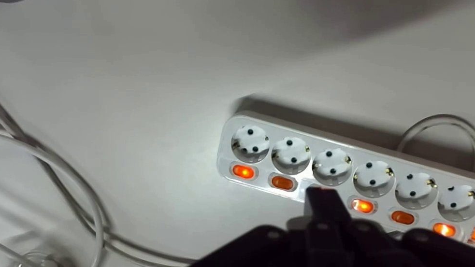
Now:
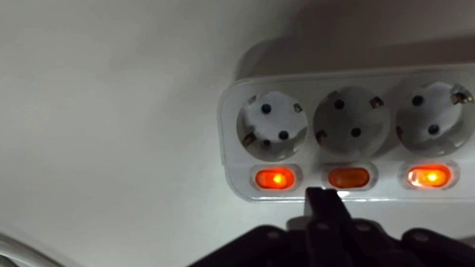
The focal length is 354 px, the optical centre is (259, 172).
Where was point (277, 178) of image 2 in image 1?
[244, 172]
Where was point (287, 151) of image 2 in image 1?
[254, 159]
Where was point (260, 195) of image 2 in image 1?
[232, 178]
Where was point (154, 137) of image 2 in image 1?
[178, 124]
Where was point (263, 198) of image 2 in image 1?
[233, 180]
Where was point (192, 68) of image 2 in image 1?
[215, 92]
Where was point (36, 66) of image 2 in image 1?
[119, 58]
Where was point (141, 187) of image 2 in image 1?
[159, 150]
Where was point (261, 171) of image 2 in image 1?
[237, 165]
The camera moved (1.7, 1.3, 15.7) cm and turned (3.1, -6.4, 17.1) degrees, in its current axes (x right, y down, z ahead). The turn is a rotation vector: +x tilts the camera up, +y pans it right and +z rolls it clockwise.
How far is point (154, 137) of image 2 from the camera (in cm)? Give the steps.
In image 1: (178, 124)
Lens distortion: small
With the camera's turn undone = (178, 124) rotated by (-3.1, 6.4, -17.1) degrees = (211, 163)
Disparity in x = 211 - 154 = 57 px
Pixels from centre = 211 - 259 = -48 px
Depth = (focal length * move right - pixels from centre * move ahead) / disparity = (354 * 1.7 - (-48) * 15.7) / 57 = (601.8 - (-753.6)) / 57 = 1355.4 / 57 = 23.8 cm
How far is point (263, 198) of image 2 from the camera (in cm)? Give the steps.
In image 1: (233, 180)
Lens distortion: small
With the camera's turn undone = (233, 180) rotated by (-3.1, 6.4, -17.1) degrees = (278, 200)
Disparity in x = 278 - 263 = 15 px
Pixels from centre = 278 - 259 = 19 px
Depth = (focal length * move right - pixels from centre * move ahead) / disparity = (354 * 1.7 - 19 * 15.7) / 15 = (601.8 - 298.3) / 15 = 303.5 / 15 = 20.2 cm
